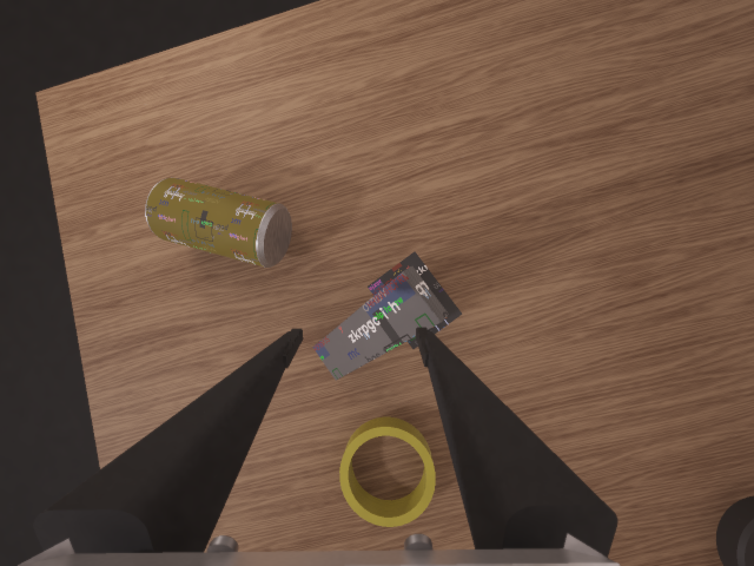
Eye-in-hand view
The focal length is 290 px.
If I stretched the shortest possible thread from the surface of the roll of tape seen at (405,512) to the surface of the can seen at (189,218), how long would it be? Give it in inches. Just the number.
7
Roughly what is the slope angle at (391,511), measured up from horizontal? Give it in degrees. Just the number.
89
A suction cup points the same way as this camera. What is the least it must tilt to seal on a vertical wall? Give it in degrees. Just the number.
84
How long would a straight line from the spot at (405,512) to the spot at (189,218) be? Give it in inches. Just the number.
14
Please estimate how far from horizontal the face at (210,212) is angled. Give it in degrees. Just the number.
4
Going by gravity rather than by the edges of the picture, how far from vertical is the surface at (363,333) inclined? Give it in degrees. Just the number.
47
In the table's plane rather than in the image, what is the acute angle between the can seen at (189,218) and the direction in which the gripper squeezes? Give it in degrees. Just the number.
15
